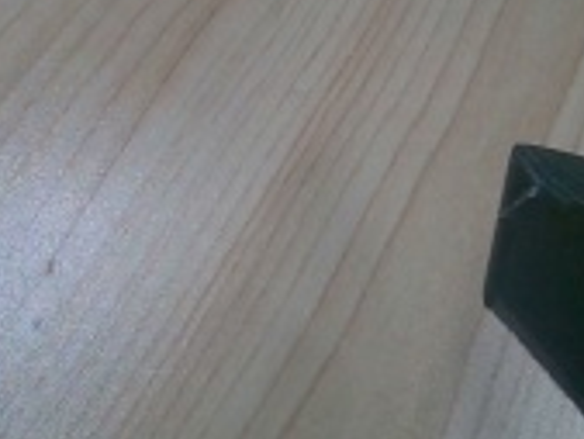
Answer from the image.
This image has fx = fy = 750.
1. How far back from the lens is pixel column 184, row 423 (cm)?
Pixel column 184, row 423 sits about 11.3 cm away.
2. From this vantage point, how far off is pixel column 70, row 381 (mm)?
Looks like 110 mm.
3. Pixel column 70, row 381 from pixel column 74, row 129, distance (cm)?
roughly 4.4 cm
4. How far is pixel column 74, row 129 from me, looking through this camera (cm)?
The depth is 12.8 cm.
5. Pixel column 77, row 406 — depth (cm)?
I'd estimate 10.9 cm.
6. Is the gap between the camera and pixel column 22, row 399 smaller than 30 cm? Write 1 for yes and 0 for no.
1
